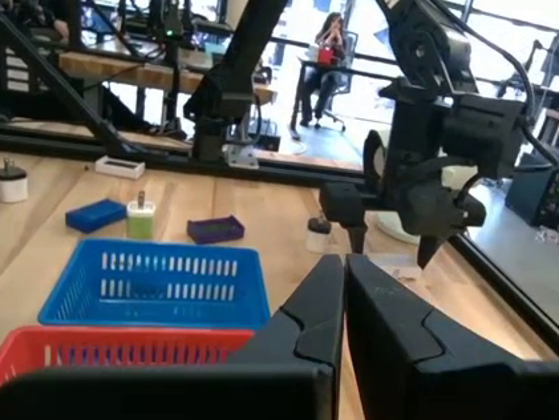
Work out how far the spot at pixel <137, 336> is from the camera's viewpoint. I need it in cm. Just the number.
29.0

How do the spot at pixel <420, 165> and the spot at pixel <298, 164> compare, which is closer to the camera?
spot at pixel <420, 165>

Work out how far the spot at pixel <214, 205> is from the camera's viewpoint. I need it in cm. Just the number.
62.2

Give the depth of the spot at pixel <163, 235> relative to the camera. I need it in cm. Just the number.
52.2

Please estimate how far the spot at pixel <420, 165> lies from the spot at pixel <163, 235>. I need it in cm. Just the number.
30.4

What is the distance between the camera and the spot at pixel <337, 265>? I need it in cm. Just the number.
9.6

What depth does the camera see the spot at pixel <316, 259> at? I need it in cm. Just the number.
52.9

